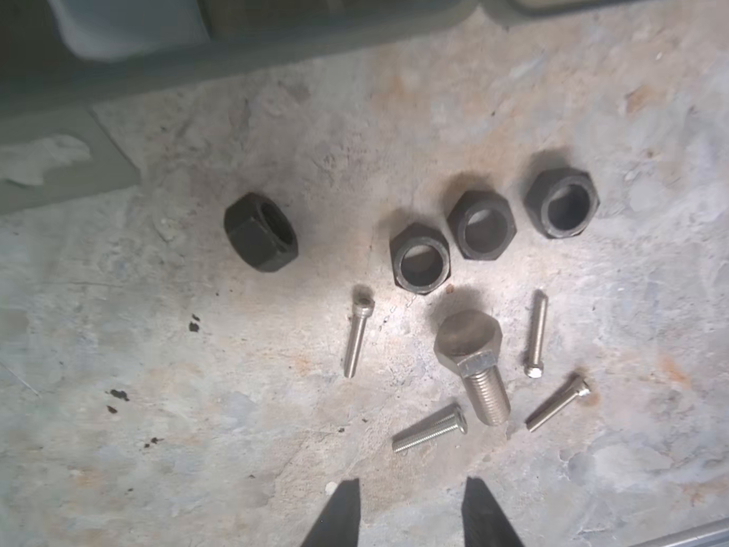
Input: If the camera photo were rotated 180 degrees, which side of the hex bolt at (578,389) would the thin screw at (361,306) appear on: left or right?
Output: right
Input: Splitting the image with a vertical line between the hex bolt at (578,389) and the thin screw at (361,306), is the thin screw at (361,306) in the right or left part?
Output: left
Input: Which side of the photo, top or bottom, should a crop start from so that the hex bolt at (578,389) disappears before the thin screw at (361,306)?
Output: bottom
